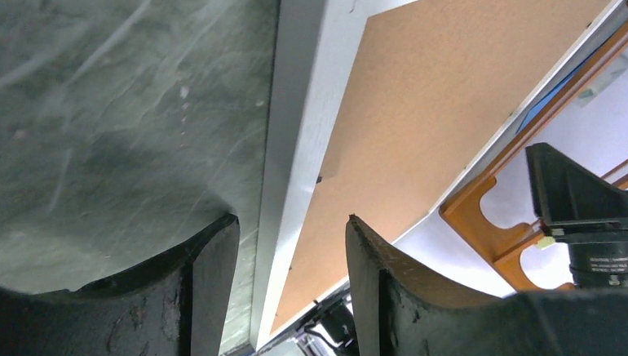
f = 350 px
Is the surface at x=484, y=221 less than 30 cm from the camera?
No.
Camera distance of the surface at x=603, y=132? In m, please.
~0.792 m.
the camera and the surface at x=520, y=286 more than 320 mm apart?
Yes.
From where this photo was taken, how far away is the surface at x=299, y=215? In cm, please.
~16.1 cm.
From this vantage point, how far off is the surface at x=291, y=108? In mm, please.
~101 mm.
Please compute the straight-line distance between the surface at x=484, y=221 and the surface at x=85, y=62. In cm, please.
~82.9 cm.
